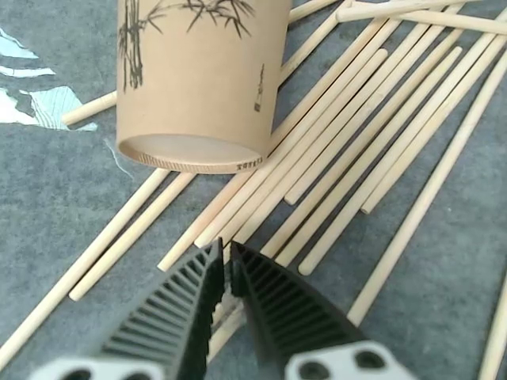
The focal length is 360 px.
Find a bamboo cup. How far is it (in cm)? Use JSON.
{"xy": [198, 79], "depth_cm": 10.3}
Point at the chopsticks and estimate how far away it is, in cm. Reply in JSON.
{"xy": [356, 142], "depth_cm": 15.7}
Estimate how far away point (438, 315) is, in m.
0.147
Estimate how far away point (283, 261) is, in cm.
14.7
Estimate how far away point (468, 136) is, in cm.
15.6
